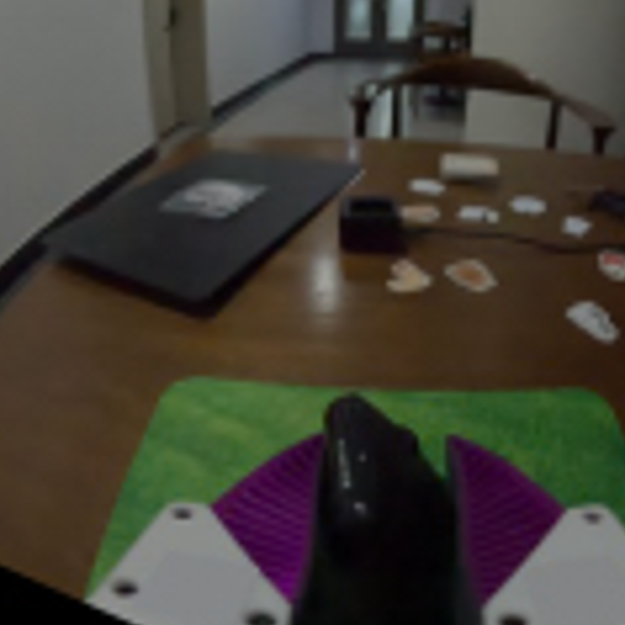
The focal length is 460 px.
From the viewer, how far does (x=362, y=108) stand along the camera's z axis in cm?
91.8

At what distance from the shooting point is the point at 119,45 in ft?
6.78

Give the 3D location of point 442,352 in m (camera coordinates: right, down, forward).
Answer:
(0.079, 0.025, 0.279)

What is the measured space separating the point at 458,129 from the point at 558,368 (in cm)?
352.1

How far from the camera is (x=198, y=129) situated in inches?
136.50

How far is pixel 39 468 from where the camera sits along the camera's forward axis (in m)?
0.21

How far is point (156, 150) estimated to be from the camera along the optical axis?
277.2cm

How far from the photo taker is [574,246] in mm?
370

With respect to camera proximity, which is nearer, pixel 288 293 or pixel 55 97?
pixel 288 293

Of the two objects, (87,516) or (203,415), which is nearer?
(87,516)

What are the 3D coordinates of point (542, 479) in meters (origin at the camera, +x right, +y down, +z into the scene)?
(0.108, 0.084, 0.195)

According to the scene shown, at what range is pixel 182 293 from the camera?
315mm

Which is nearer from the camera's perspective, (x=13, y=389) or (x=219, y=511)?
(x=219, y=511)

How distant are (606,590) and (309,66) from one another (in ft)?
22.18

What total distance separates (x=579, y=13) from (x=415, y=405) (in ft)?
4.79

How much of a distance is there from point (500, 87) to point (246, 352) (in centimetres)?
120.8

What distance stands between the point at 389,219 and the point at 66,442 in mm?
286

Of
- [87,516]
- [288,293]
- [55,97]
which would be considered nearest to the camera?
[87,516]

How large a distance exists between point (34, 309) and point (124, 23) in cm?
245.7

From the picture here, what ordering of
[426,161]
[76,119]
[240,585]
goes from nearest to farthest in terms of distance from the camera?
[240,585] → [426,161] → [76,119]

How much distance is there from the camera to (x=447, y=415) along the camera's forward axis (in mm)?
236

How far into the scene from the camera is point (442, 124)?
340.2 centimetres

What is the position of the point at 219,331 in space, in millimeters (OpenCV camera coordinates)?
(-62, 13, 307)
